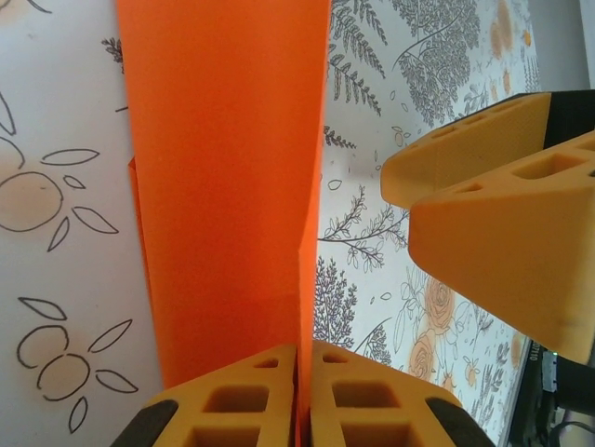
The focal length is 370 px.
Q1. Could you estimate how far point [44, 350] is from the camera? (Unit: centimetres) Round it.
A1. 7 centimetres.

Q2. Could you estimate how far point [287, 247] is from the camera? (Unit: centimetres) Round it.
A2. 11 centimetres.

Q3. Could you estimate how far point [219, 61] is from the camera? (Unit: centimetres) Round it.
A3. 10 centimetres.

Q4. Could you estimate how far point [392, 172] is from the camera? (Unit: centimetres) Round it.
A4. 14 centimetres.

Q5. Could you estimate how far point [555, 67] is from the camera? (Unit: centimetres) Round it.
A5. 50 centimetres.

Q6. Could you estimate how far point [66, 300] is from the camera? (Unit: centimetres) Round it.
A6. 8 centimetres.

